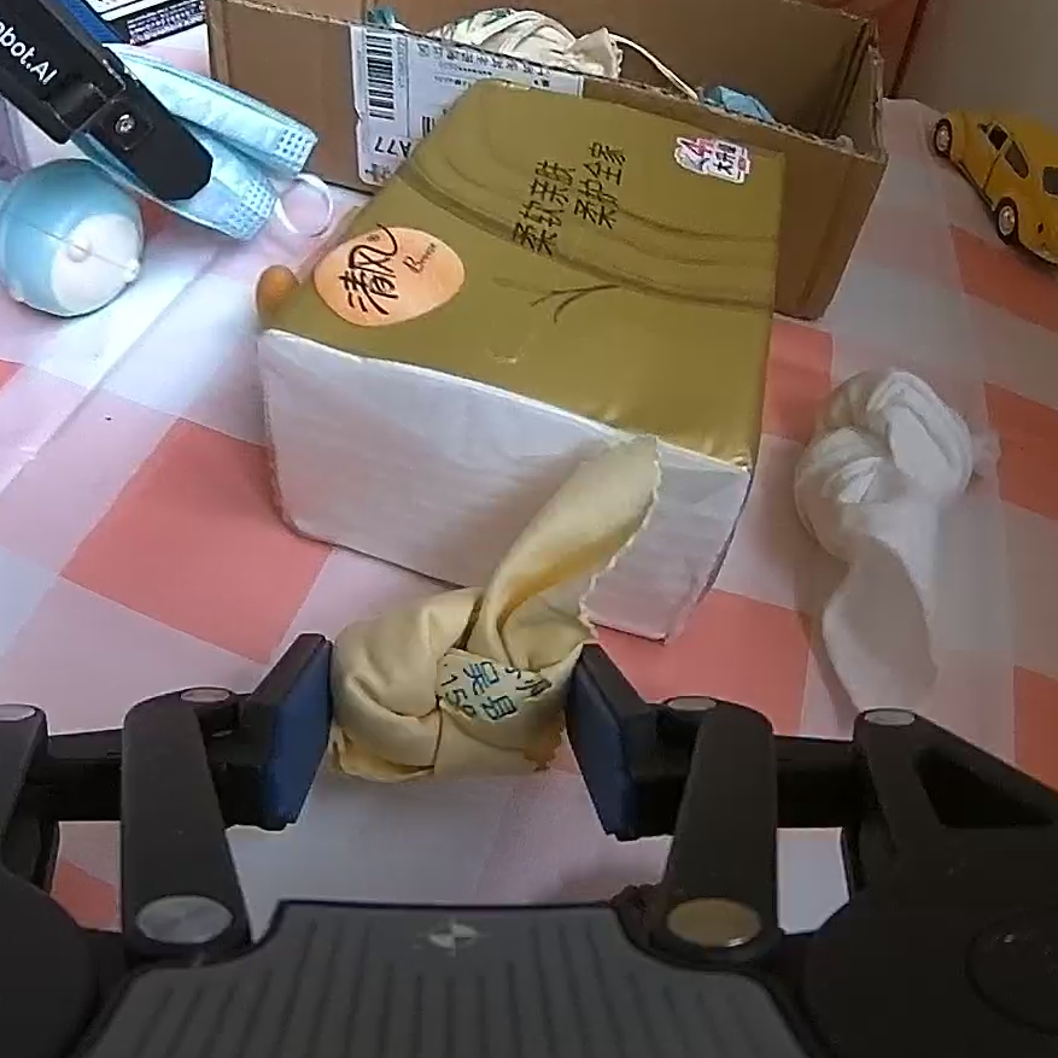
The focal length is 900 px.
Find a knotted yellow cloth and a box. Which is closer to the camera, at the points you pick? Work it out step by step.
Knotted yellow cloth: at (452, 683), depth ≈ 13.1 cm
Box: at (559, 286), depth ≈ 17.7 cm
Depths: 13.1 < 17.7
Answer: knotted yellow cloth
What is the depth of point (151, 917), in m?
0.055
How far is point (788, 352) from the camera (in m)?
0.265
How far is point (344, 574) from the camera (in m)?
0.200
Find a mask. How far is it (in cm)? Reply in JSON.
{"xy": [257, 150], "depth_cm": 24.2}
